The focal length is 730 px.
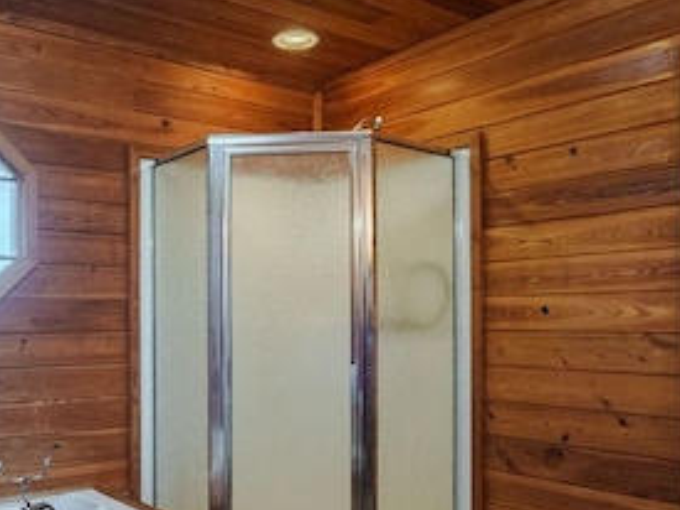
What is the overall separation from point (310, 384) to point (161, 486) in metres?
0.76

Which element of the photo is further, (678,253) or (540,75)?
(540,75)

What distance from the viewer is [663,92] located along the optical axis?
2310 mm

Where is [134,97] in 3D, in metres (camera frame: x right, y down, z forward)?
(-0.83, -0.61, 2.92)

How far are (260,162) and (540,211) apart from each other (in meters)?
0.98

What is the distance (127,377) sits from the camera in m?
2.77

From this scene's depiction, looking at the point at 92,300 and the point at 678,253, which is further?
the point at 92,300

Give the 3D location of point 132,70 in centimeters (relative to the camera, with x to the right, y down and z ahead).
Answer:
(-83, -72, 292)

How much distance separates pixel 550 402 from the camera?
8.21 feet

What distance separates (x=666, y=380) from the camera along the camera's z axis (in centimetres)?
222

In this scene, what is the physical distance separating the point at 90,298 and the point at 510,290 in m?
1.56

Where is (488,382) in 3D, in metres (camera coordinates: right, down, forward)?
(0.53, 0.48, 2.69)

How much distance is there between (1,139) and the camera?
2.55m

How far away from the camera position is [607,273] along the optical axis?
93.9 inches

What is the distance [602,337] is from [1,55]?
2261mm

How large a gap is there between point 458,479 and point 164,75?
198cm

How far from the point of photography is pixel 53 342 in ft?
8.54

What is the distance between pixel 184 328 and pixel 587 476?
1.49 m

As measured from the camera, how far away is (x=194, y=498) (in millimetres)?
2586

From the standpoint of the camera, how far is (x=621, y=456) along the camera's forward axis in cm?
230

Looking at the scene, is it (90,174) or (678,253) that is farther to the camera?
(90,174)
